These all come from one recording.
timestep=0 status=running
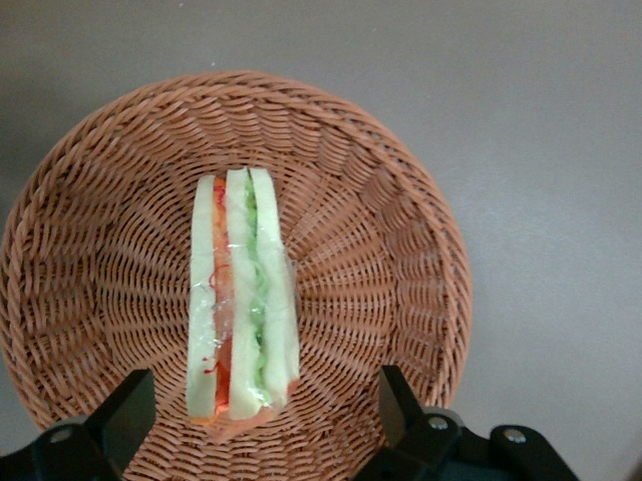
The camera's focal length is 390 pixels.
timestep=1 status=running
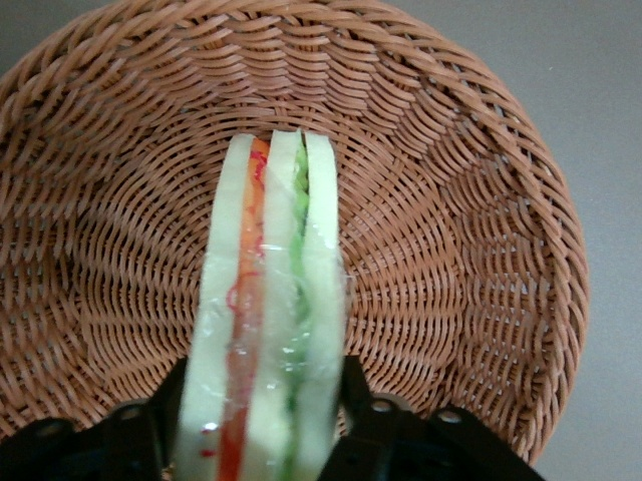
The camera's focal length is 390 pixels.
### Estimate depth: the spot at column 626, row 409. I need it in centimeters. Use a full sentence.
In camera coordinates, the spot at column 626, row 409 has a depth of 24.9 centimetres.

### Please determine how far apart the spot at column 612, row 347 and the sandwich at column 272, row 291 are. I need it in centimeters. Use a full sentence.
The actual distance between the spot at column 612, row 347 and the sandwich at column 272, row 291 is close to 22.5 centimetres.

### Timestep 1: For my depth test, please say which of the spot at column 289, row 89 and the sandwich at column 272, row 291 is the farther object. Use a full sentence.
Measured from the camera, the farther of the spot at column 289, row 89 and the sandwich at column 272, row 291 is the spot at column 289, row 89.

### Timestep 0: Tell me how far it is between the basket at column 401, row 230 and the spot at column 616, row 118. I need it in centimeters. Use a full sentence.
The 3D distance between the basket at column 401, row 230 and the spot at column 616, row 118 comes to 18.6 centimetres.

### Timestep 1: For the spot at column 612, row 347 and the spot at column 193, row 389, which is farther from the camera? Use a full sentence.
Looking at the spot at column 612, row 347 and the spot at column 193, row 389, the one further back is the spot at column 612, row 347.

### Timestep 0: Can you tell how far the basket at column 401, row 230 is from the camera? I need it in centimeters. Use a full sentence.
Measured from the camera, the basket at column 401, row 230 is 26.0 centimetres away.

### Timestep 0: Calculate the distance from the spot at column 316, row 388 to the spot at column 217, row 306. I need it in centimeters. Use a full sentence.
Going straight from the spot at column 316, row 388 to the spot at column 217, row 306 covers 13.2 centimetres.

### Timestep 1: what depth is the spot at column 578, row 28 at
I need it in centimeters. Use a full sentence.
In camera coordinates, the spot at column 578, row 28 has a depth of 20.6 centimetres.

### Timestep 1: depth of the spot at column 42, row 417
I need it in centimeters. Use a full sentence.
The camera is separated from the spot at column 42, row 417 by 20.2 centimetres.

